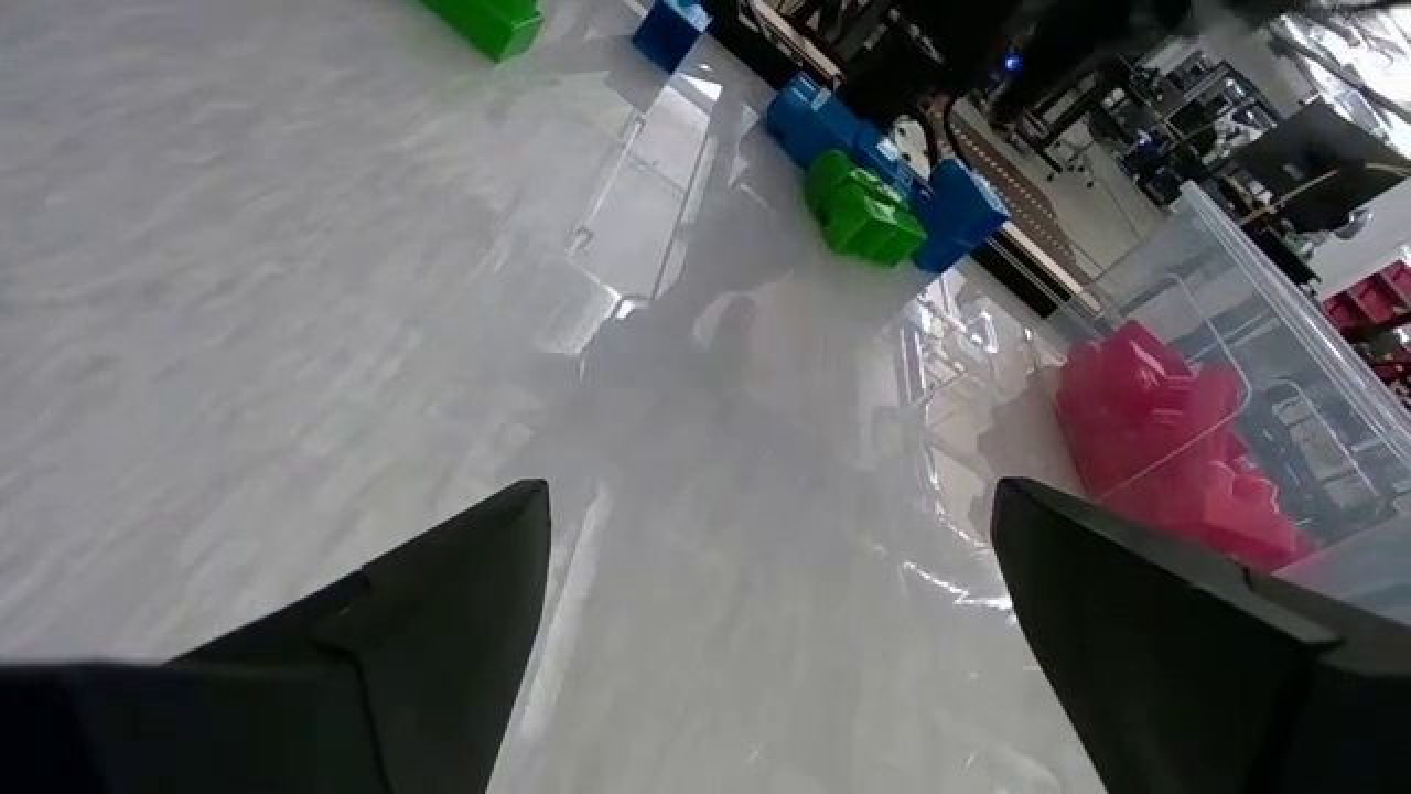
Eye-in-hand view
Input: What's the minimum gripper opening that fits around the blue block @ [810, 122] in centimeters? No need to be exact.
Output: 5 cm
